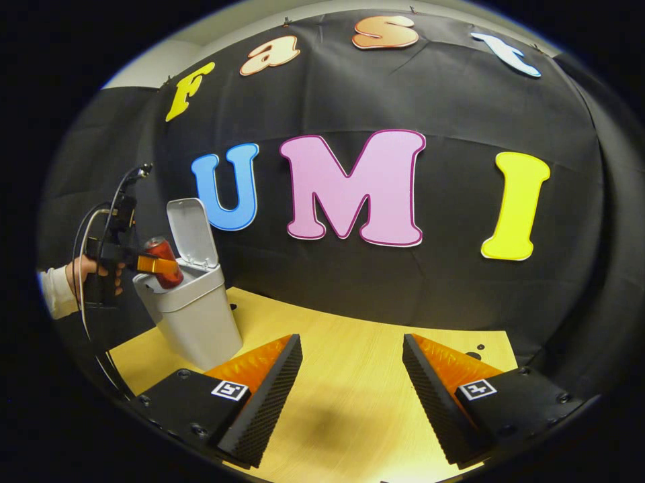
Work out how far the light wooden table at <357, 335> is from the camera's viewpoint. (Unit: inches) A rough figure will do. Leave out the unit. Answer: 24
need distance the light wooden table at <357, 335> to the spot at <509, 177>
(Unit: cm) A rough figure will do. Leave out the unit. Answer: 67
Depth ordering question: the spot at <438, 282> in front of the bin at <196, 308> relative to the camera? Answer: no
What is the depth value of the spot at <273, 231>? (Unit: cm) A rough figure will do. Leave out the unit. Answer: 65
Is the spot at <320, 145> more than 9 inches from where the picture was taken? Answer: yes
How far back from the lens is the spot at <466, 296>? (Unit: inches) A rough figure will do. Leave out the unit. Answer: 19
